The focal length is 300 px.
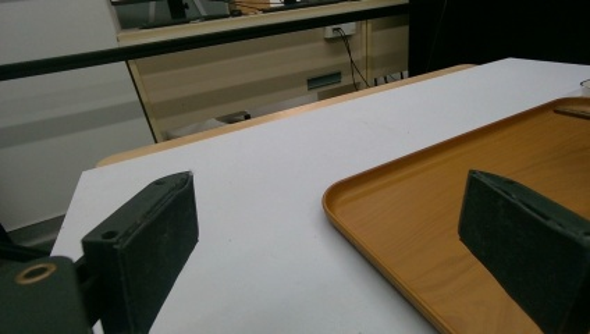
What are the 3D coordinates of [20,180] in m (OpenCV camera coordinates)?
(-1.047, 0.050, 1.139)

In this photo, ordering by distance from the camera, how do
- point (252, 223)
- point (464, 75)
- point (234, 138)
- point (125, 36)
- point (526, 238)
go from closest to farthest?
point (526, 238) < point (252, 223) < point (234, 138) < point (464, 75) < point (125, 36)

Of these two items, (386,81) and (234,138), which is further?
(386,81)

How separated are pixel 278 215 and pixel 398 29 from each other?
1.652 m

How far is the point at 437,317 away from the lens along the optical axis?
0.145m

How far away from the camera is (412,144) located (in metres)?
0.335

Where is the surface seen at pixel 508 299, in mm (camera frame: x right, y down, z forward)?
(113, 70, 158)

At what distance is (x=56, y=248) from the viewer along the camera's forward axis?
0.797 ft

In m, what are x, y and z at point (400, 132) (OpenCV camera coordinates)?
(0.127, -0.041, 0.366)

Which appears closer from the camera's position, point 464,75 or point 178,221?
point 178,221

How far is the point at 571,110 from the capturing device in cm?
35.0

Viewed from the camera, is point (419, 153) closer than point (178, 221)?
No

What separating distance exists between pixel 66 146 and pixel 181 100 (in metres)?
0.470

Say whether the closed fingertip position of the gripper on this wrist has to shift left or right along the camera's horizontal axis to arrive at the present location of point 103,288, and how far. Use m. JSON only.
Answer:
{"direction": "left", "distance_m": 0.048}

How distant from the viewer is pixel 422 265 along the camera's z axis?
18.5 centimetres

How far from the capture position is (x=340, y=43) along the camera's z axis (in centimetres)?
151.7

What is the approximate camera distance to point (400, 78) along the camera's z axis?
5.677 feet

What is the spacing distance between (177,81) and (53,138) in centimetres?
50.7

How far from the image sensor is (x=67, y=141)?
1153 millimetres

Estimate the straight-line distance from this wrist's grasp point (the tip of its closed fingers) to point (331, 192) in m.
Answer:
0.138

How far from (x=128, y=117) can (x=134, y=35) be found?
315mm

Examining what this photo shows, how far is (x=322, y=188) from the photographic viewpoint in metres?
0.277

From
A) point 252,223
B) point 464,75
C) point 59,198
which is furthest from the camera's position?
point 59,198

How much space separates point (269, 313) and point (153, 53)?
97.3 centimetres

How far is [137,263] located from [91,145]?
1376mm

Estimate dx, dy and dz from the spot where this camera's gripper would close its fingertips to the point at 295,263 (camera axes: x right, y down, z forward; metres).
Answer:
(-0.010, 0.057, 0.088)

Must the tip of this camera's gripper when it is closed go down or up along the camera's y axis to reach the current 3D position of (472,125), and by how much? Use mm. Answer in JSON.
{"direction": "up", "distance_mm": 57}
